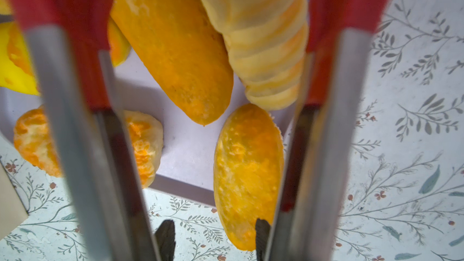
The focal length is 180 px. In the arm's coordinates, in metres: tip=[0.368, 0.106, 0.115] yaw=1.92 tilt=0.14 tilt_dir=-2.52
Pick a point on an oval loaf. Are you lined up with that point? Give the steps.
Oval loaf: at (247, 170)
Going straight down, the gripper lands at: (216, 165)
Error right in the image ~ 0.023 m
Error up in the image ~ 0.005 m (as if seen from straight overhead; perspective puts the point's pixel below the landing spot)
Image right, in the arm's axes = (cos(yaw), sin(yaw)) = (cos(1.92), sin(1.92)) = (-0.342, 0.940)
Image up, in the arm's axes = (-sin(yaw), cos(yaw)) = (-0.940, -0.342)
Move = error right * image right + error up * image up = 0.023 * (-0.342, 0.940) + 0.005 * (-0.940, -0.342) = (-0.013, 0.020) m
New position = tip + move = (0.368, 0.106) + (-0.013, 0.020) = (0.355, 0.126) m
Length of the move = sqrt((-0.013)**2 + 0.020**2) = 0.024 m
Lined up (within 0.02 m)? 0.024 >= 0.02, so no
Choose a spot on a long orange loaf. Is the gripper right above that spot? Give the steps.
Long orange loaf: at (171, 41)
Going straight down, the gripper lands at: (216, 165)
Error right in the image ~ -0.024 m
Error up in the image ~ 0.087 m
Image right, in the arm's axes = (cos(yaw), sin(yaw)) = (cos(1.92), sin(1.92)) = (-0.342, 0.940)
Image up, in the arm's axes = (-sin(yaw), cos(yaw)) = (-0.940, -0.342)
Move = error right * image right + error up * image up = -0.024 * (-0.342, 0.940) + 0.087 * (-0.940, -0.342) = (-0.074, -0.052) m
New position = tip + move = (0.368, 0.106) + (-0.074, -0.052) = (0.294, 0.054) m
Length of the move = sqrt((-0.074)**2 + (-0.052)**2) = 0.090 m
Lined up (within 0.02 m)? 0.090 >= 0.02, so no
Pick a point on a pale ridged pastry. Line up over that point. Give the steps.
Pale ridged pastry: at (266, 39)
Going straight down, the gripper lands at: (216, 165)
Error right in the image ~ 0.025 m
Error up in the image ~ 0.087 m
Image right, in the arm's axes = (cos(yaw), sin(yaw)) = (cos(1.92), sin(1.92)) = (-0.342, 0.940)
Image up, in the arm's axes = (-sin(yaw), cos(yaw)) = (-0.940, -0.342)
Move = error right * image right + error up * image up = 0.025 * (-0.342, 0.940) + 0.087 * (-0.940, -0.342) = (-0.090, -0.006) m
New position = tip + move = (0.368, 0.106) + (-0.090, -0.006) = (0.278, 0.100) m
Length of the move = sqrt((-0.090)**2 + (-0.006)**2) = 0.090 m
Lined up before the move (within 0.02 m)? 0.090 >= 0.02, so no
